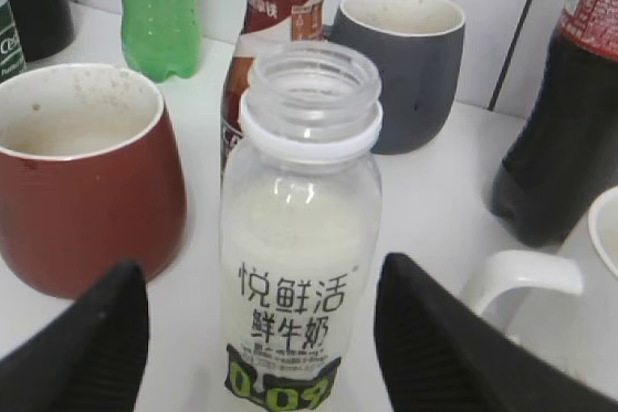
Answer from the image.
Prompt: If a scanner read the photo column by column starting from the left, which would it reach first: the red-brown mug located at (71, 180) or the brown coffee bottle located at (280, 21)?
Response: the red-brown mug

Prompt: Between the red-brown mug located at (71, 180) and the milk bottle located at (301, 243), which would max() with key set to pixel x return, the red-brown mug located at (71, 180) or the milk bottle located at (301, 243)?
Response: the milk bottle

Prompt: If you push the white mug located at (517, 276) toward the centre of the photo, on which side of it are you, left or right?
Response: right

Prompt: Reading the picture as a north-up map, is the red-brown mug located at (71, 180) further north than the brown coffee bottle located at (280, 21)?
Response: no

Prompt: If this shot were displayed mirrored, like a selfie preview, is the cola bottle located at (567, 109) on the right or left of the dark grey mug located at (401, 66)?
Response: left

Prompt: Dragging the mouse pointer from the milk bottle located at (301, 243) to the white mug located at (517, 276) in this image, which way would it move, left or right?
Response: right

